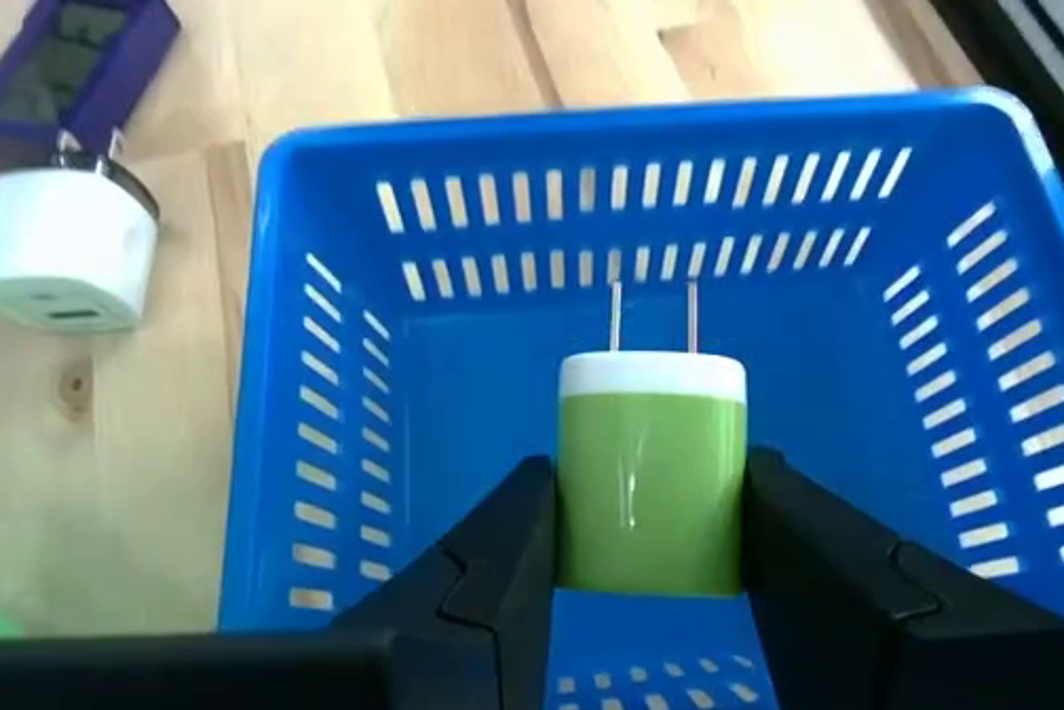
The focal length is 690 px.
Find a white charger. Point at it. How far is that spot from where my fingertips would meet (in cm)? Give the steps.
Where the fingertips would meet: at (663, 491), depth ~ 10.9 cm
White charger: at (66, 231), depth ~ 15.5 cm
Forward = object depth - fingertip depth = 15.5 - 10.9 = 4.6 cm
Right of the fingertips ~ -13.1 cm
Down from the fingertips ~ -5.1 cm
Distance = sqrt(forward**2 + right**2 + down**2) = sqrt(4.6**2 + (-13.1)**2 + (-5.1)**2) = 14.8 cm
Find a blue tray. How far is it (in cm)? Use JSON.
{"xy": [864, 220], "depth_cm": 16.7}
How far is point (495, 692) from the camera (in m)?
0.064
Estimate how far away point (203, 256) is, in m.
0.186
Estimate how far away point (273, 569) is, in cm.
10.6
